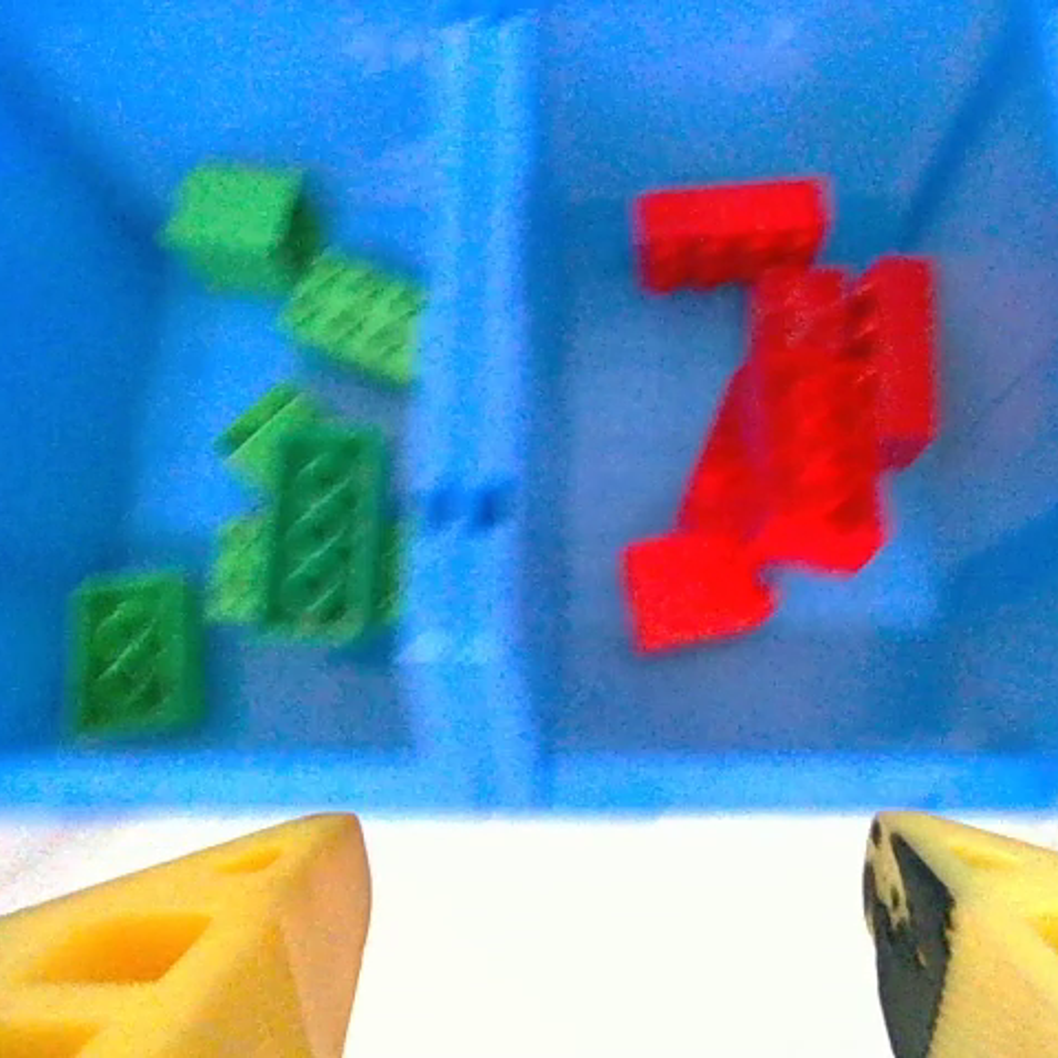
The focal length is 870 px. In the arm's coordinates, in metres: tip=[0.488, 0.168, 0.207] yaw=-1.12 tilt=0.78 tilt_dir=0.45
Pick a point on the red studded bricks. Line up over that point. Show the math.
Red studded bricks: pixel (787, 419)
Where the gripper would land: (613, 833)
Gap right in the picture ≈ 0.049 m
Gap up in the picture ≈ 0.108 m
Picture right, in the arm's axes = (cos(yaw), sin(yaw)) = (cos(-1.12), sin(-1.12)) = (0.436, -0.900)
Picture up, in the arm's axes = (-sin(yaw), cos(yaw)) = (0.900, 0.436)
Move = gap right × picture right + gap up × picture up = 0.049 × (0.436, -0.900) + 0.108 × (0.900, 0.436) = (0.119, 0.003) m
Target = tip + move = (0.488, 0.168) + (0.119, 0.003) = (0.607, 0.171) m
Distance to move = √(0.119² + 0.003²) = 0.119 m
Lined up to begin with (within 0.02 m)? 0.119 ≥ 0.02, so no
